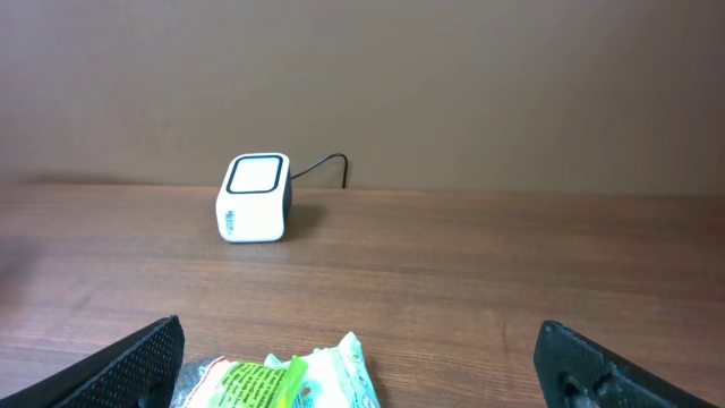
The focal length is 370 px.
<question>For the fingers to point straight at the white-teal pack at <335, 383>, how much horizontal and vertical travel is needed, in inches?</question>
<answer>0.7 inches left and 5.9 inches down.</answer>
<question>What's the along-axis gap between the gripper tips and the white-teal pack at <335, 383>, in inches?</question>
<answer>4.3 inches.</answer>
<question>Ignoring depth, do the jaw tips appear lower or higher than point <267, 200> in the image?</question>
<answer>Lower.</answer>
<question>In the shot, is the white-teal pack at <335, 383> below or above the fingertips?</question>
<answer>Below.</answer>
